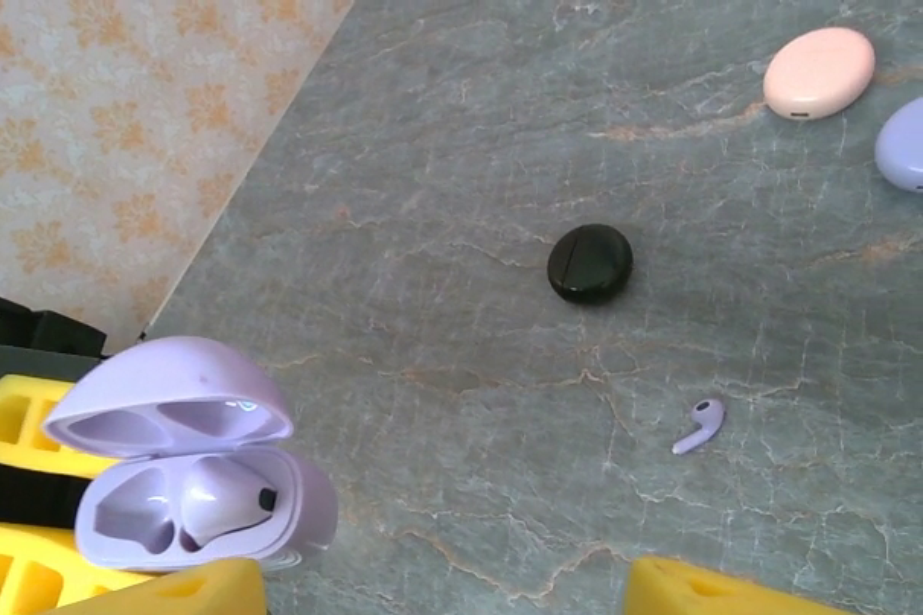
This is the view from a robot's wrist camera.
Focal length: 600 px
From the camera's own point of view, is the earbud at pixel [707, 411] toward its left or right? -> right
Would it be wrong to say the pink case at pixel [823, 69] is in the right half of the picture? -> no
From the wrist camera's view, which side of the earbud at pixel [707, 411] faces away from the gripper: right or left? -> right
